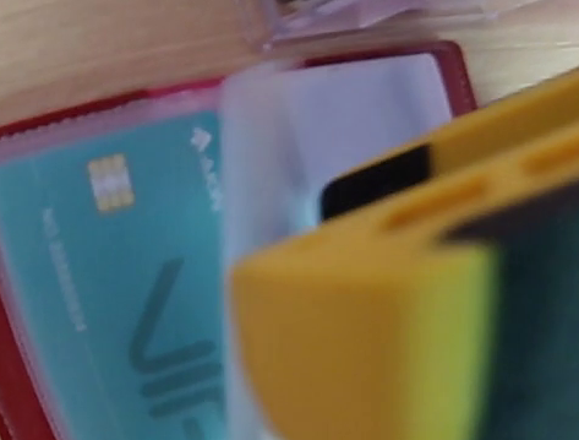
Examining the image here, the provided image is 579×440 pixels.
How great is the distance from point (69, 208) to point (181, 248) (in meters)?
0.03

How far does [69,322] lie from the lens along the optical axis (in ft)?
0.34

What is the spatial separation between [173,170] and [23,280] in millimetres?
42

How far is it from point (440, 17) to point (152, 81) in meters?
0.10

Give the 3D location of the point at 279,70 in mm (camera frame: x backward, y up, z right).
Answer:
(-130, 39, -2)

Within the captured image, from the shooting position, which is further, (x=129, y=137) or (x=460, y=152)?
(x=129, y=137)

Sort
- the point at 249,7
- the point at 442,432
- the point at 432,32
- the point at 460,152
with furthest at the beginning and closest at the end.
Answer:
the point at 432,32 > the point at 249,7 > the point at 460,152 > the point at 442,432

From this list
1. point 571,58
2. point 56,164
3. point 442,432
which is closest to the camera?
point 442,432

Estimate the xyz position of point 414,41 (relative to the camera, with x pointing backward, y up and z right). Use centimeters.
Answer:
(-15.0, 5.5, 3.9)

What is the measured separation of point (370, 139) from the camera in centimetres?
14.1

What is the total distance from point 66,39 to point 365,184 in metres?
0.08

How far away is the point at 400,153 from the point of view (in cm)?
8.1

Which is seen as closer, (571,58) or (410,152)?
(410,152)

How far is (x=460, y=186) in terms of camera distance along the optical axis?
4.6 centimetres

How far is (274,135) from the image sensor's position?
0.13 meters

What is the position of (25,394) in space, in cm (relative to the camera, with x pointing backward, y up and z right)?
(-10.1, -4.0, -6.0)

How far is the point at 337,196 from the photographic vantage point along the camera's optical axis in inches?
3.37

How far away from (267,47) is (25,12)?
63mm

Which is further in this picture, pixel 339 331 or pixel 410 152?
pixel 410 152

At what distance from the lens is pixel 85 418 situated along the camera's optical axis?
0.11 meters

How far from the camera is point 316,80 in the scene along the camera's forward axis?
133mm

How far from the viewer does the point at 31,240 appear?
0.10m
